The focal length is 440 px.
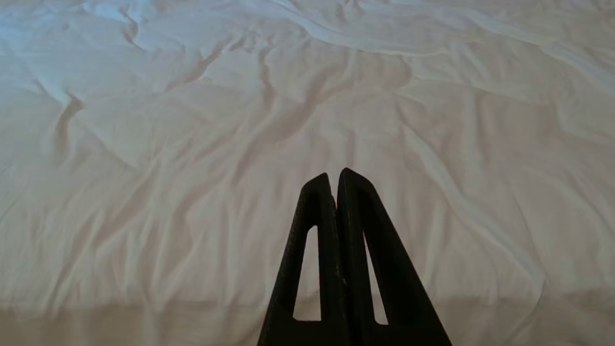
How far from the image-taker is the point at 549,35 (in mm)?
701

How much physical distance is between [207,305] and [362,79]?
1.219 ft

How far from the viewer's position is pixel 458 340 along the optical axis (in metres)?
0.380

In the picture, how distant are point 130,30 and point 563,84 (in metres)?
0.670

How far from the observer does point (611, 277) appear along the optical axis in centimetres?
36.8

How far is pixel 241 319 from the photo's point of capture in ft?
1.219

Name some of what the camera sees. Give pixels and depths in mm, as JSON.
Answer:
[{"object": "wrinkled white duvet", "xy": [199, 126], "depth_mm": 515}]

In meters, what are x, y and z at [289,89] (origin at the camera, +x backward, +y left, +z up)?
(-0.584, 0.024, 0.108)

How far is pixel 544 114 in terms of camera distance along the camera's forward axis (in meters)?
0.529

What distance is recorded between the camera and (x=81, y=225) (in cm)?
40.3

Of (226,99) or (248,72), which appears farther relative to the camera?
(248,72)

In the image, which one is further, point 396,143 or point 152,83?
point 152,83

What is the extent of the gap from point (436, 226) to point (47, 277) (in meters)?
0.354

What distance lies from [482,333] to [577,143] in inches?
9.61

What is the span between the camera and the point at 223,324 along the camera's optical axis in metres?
0.374

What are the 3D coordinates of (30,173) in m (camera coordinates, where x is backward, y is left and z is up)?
(-0.452, 0.294, -0.001)

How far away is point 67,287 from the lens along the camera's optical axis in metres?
0.375

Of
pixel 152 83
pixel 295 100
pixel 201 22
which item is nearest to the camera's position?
pixel 295 100
